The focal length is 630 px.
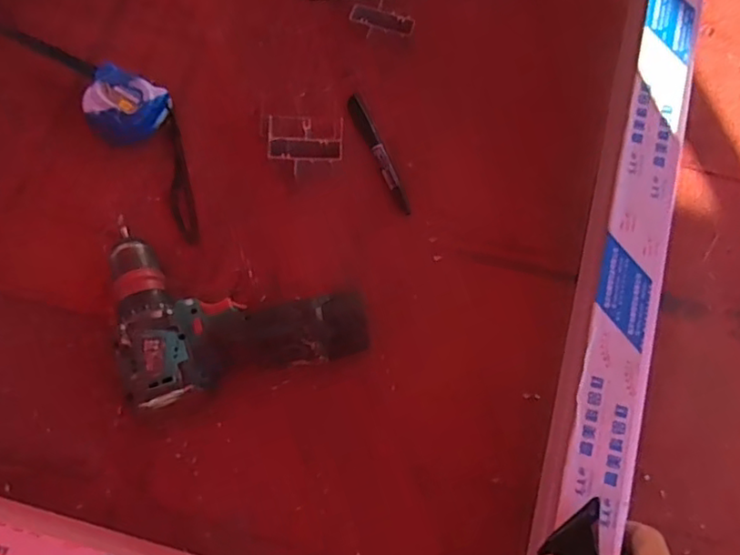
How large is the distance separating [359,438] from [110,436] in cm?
20.8

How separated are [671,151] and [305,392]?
14.11 inches

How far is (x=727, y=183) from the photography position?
59.8 centimetres

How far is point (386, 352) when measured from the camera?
1.786 ft

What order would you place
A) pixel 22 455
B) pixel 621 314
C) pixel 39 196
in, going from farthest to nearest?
pixel 39 196, pixel 22 455, pixel 621 314

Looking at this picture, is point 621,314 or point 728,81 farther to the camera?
point 728,81

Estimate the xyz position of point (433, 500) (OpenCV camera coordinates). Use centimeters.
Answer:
(5.2, 18.2, 51.3)

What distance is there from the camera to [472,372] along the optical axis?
0.545 metres

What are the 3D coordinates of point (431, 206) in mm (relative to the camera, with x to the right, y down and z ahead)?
(57, -66, 583)

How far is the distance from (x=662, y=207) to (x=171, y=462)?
445mm

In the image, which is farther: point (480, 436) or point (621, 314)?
point (480, 436)

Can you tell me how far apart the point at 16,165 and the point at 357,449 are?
0.415 metres

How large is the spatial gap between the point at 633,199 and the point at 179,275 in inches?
15.27

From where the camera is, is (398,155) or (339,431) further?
(398,155)

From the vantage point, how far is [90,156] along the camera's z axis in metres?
0.599

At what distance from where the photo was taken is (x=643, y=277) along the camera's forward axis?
479mm

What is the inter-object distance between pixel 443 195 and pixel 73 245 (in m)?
0.342

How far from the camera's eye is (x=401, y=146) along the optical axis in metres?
0.607

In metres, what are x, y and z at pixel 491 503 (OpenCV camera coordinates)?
(0.098, 0.183, 0.510)

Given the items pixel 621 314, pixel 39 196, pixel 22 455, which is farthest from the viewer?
pixel 39 196

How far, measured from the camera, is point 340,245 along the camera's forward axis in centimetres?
56.5

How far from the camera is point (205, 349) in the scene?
514mm

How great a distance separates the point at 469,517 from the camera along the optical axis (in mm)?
508
